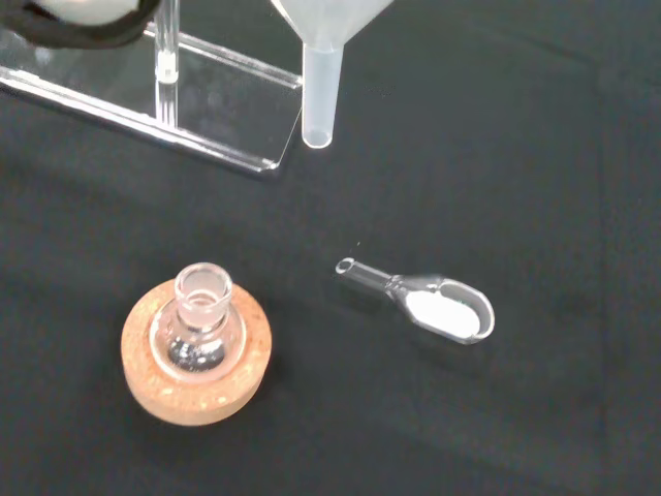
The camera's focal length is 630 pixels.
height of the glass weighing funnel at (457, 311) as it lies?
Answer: In this pose, the height of the glass weighing funnel at (457, 311) is 2.5 centimeters.
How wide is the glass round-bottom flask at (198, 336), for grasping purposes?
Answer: A gripper closing on the glass round-bottom flask at (198, 336) needs an opening of about 4.8 centimeters.
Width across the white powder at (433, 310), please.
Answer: Measured across, the white powder at (433, 310) comes to 2.1 centimeters.
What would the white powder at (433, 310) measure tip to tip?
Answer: The true length of the white powder at (433, 310), not its pixel size, is 5.1 centimeters.
